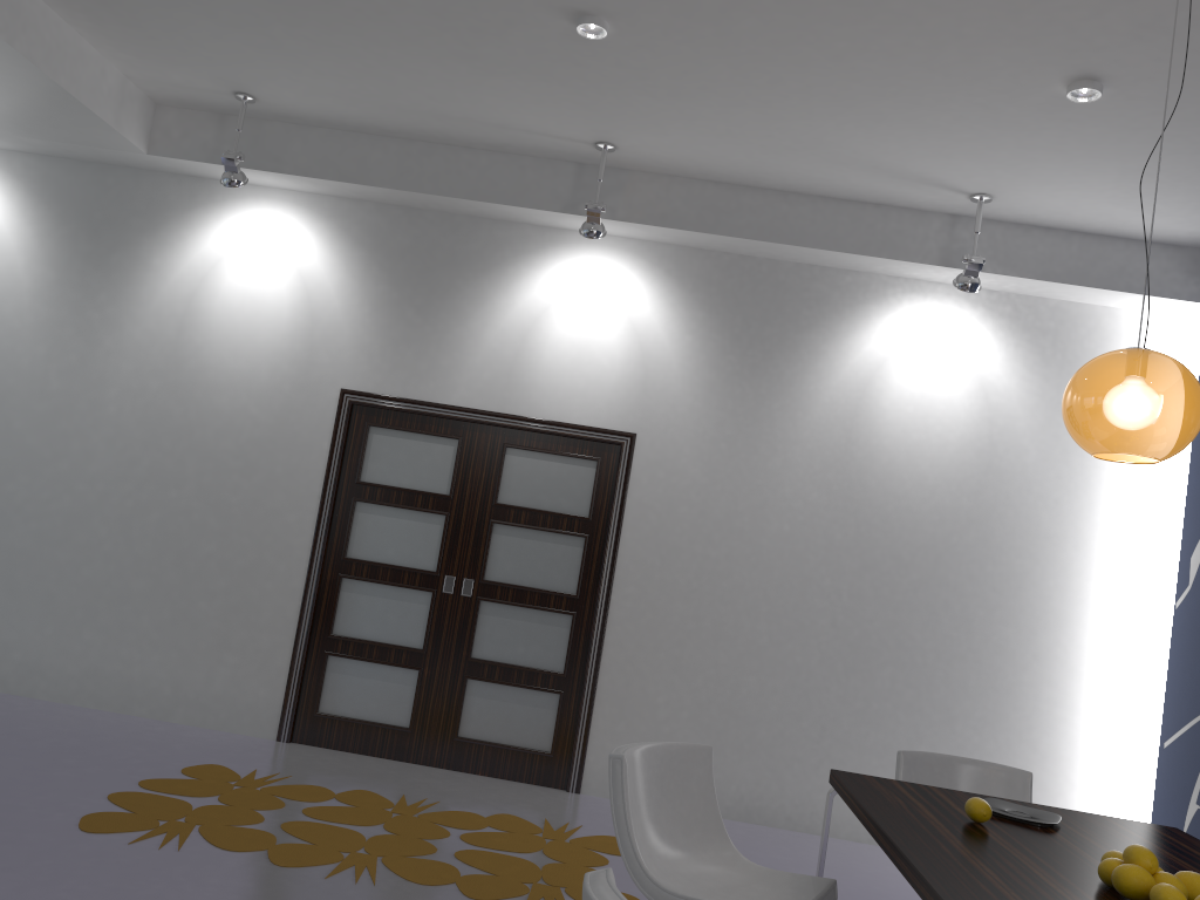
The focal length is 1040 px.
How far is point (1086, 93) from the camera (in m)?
4.147
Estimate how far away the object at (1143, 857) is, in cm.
243.1
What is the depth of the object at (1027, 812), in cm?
315.0
